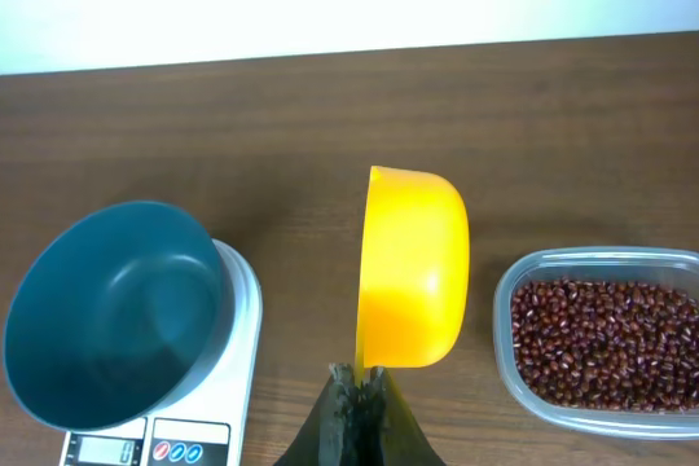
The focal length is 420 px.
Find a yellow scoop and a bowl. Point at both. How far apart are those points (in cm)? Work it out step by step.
Yellow scoop: pixel (414, 244), depth: about 9.9 cm
Bowl: pixel (678, 269), depth: about 28.8 cm
Gap in the image plane: about 20.6 cm
Depth gap = 28.8 - 9.9 = 18.9 cm
Total distance = sqrt(gap in the image plane^2 + depth gap^2) = sqrt(20.6^2 + 18.9^2) = 28.0 cm
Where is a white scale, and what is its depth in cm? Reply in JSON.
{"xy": [190, 434], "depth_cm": 33.3}
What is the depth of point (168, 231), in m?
0.354
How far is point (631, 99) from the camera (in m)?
0.429
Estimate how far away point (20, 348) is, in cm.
30.6
